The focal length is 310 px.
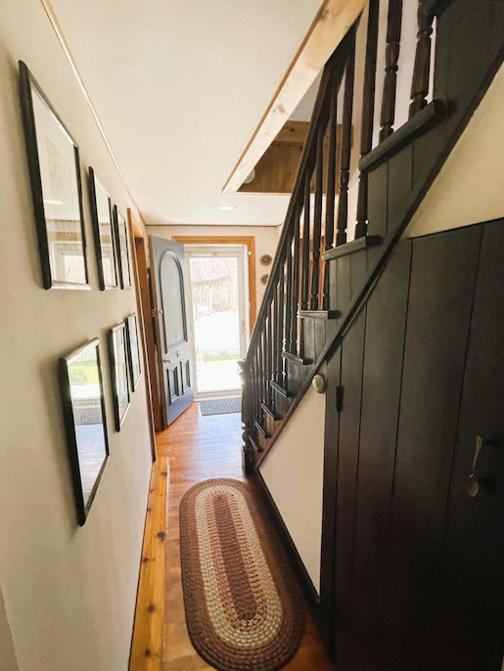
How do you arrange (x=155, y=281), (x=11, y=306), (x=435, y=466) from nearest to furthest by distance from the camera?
(x=11, y=306), (x=435, y=466), (x=155, y=281)

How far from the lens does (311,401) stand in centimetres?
141

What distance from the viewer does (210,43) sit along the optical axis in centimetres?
111

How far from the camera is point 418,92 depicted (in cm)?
79

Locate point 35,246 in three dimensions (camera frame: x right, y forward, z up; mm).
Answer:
(-481, 679, 191)

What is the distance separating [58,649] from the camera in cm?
55

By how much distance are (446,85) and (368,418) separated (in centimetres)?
81

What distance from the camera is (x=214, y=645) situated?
127 centimetres

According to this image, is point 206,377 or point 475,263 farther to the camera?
point 206,377

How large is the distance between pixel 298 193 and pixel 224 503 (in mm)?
2056

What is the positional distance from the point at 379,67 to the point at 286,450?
199 centimetres

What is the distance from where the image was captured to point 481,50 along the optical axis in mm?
650

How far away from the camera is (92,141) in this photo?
1.33 metres

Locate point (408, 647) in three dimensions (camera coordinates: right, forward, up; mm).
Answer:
(405, 764, -815)

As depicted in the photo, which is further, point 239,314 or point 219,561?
point 239,314

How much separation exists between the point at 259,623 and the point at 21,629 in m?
1.36

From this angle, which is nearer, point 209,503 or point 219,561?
point 219,561

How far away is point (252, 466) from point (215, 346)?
226 cm

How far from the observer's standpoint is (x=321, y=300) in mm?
1416

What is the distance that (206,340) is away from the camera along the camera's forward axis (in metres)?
4.44

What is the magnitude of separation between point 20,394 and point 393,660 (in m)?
1.19

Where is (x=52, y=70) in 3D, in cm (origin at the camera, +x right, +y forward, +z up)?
(-56, 90, 73)

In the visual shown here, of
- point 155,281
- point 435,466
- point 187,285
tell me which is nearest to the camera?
point 435,466
